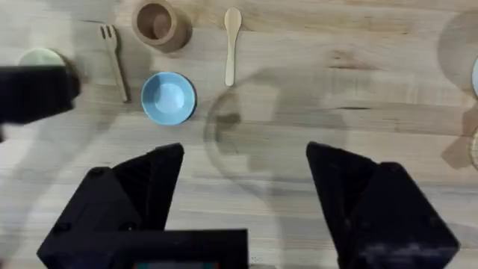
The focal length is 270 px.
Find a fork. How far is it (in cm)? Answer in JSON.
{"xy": [108, 37], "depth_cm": 39.9}
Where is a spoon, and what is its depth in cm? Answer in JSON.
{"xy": [233, 18], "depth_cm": 39.4}
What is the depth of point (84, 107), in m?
0.413
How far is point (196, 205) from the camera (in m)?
0.434
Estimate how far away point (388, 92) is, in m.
0.412
